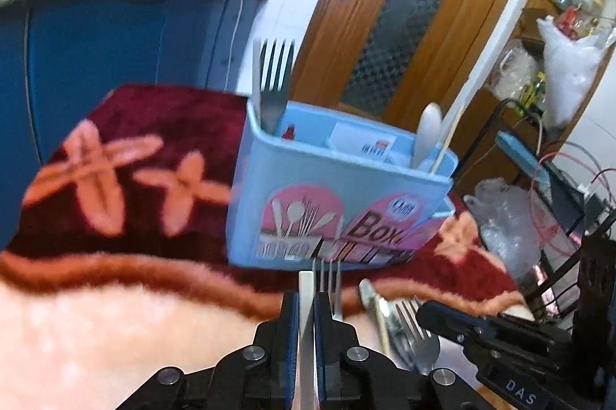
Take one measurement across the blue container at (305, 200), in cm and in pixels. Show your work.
Actual size: about 11.1 cm
Edges: (336, 259), (350, 115)
Size in pixels = sqrt((350 - 336)^2 + (259 - 115)^2) = 145 px
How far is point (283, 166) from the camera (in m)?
0.144
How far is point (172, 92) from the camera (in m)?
0.343
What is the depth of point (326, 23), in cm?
105.5
